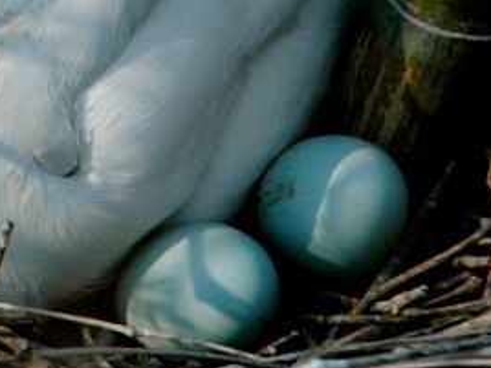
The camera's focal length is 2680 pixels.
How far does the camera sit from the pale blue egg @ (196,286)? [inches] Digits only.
27.4
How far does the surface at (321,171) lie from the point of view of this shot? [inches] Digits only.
28.4
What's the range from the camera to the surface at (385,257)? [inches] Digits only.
28.6
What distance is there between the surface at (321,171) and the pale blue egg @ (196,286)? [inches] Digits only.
2.0
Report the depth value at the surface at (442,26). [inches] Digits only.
27.7
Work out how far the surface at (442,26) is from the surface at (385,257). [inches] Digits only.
2.7
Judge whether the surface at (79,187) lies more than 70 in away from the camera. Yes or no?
no
